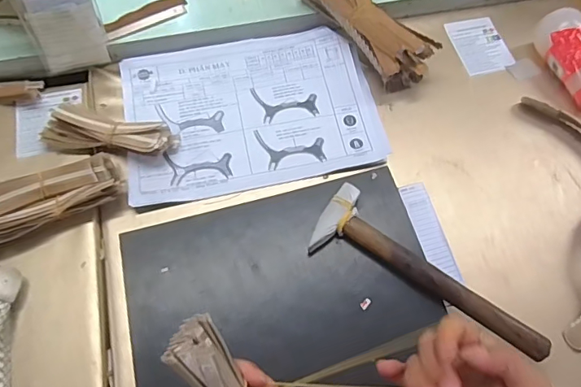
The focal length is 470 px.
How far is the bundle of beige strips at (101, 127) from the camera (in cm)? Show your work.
Edge pixels: (41, 133), (177, 138)
Physical span ≈ 15.7 cm
Span in the image = sqrt((177 - 41)^2 + (138 - 133)^2) = 136 px
Depth = focal length * physical span / span in the image = 470 * 15.7 / 136 = 54.3 cm
